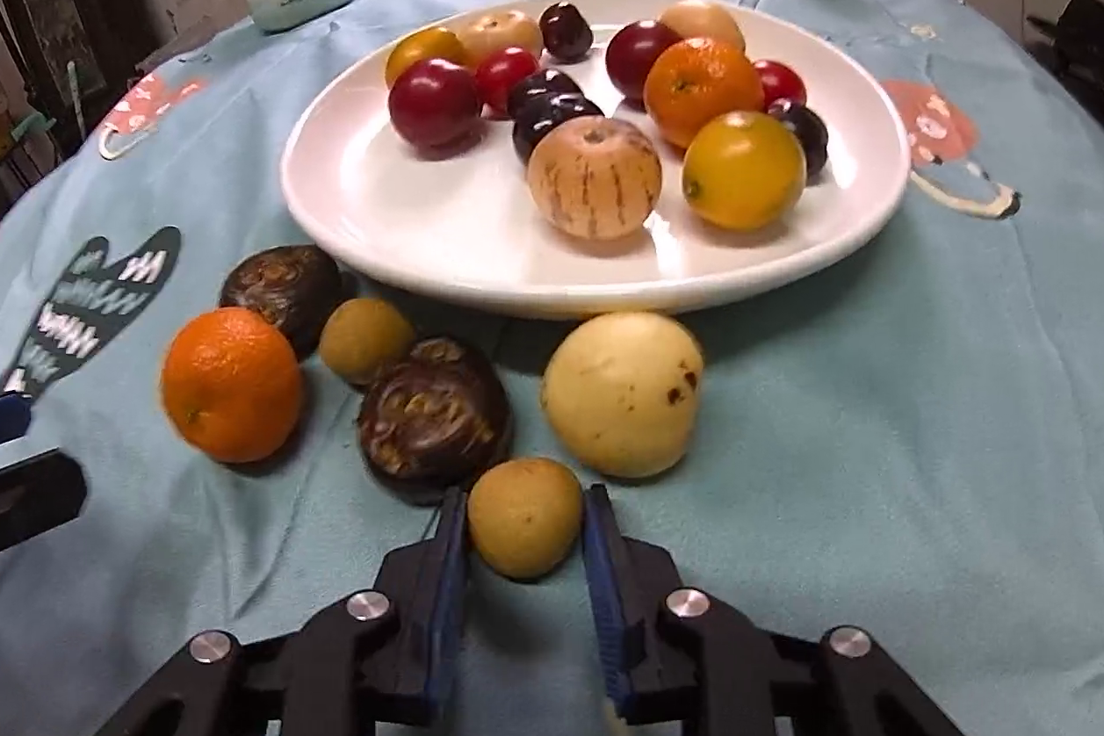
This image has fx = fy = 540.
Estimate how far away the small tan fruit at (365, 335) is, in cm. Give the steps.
Actual size ≈ 2.6 cm
Edges: (333, 371), (394, 306)
Apparent size = √((394 − 333)² + (371 − 306)²) = 89 px
Distance from the camera = focal length × actual size ÷ apparent size = 540 × 2.6 ÷ 89 = 15.8 cm
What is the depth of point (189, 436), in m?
0.129
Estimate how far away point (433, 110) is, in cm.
19.8
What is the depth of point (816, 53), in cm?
20.3
